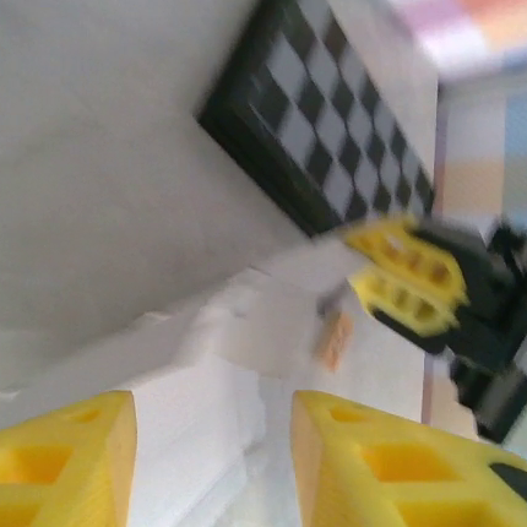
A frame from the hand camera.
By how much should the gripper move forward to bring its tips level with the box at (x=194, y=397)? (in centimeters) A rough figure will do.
Roughly 22 centimeters
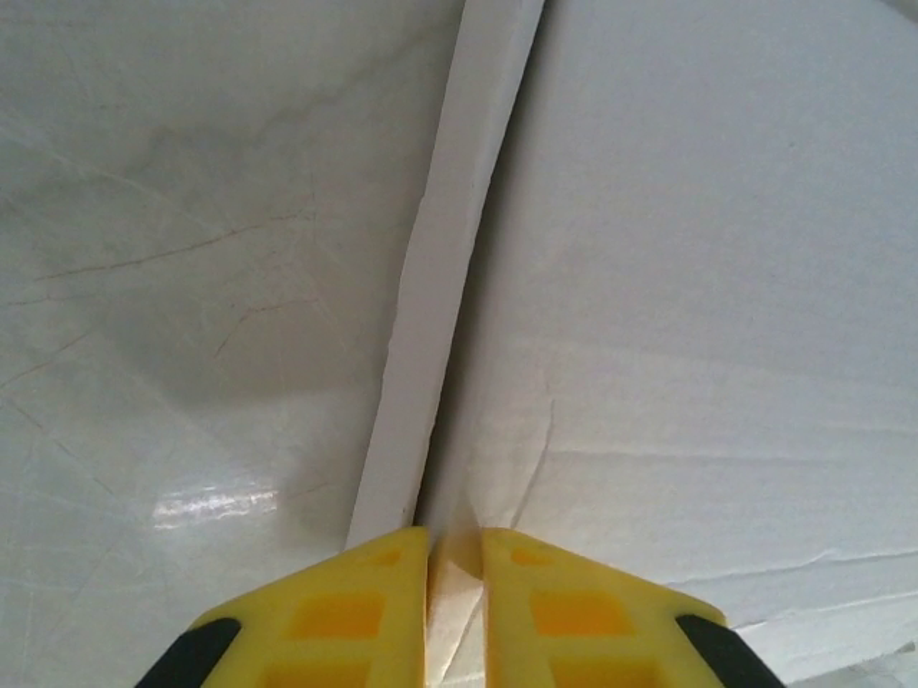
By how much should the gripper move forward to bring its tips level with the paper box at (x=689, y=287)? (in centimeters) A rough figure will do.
Roughly 4 centimeters
